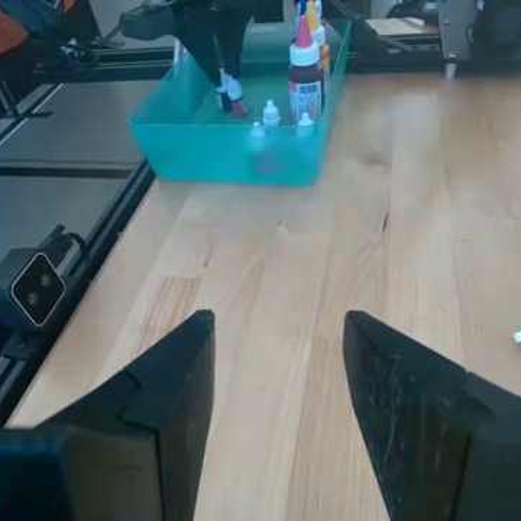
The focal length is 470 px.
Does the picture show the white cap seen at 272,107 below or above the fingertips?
above
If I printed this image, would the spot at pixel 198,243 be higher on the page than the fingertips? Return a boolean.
true
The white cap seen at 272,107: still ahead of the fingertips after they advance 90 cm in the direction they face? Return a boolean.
false
